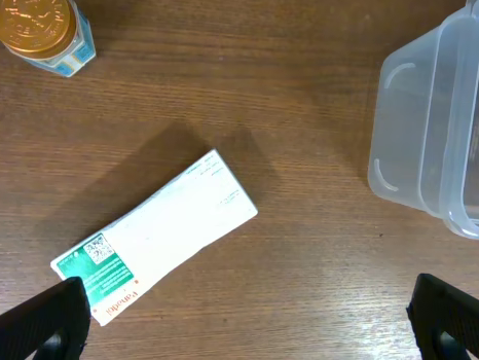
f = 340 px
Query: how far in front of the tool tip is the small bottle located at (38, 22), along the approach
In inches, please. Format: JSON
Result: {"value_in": 4.3}
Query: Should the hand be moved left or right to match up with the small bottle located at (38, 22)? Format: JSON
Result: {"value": "left"}
